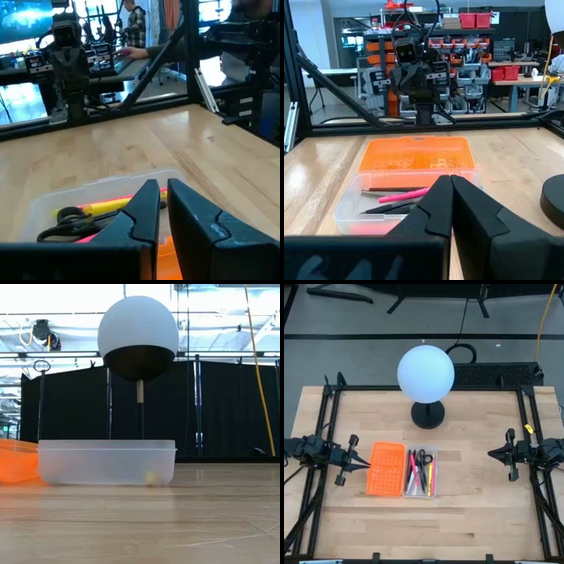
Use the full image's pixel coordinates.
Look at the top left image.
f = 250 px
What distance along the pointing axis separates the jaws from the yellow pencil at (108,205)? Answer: About 20.1 cm.
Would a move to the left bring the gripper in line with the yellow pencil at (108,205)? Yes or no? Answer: Yes.
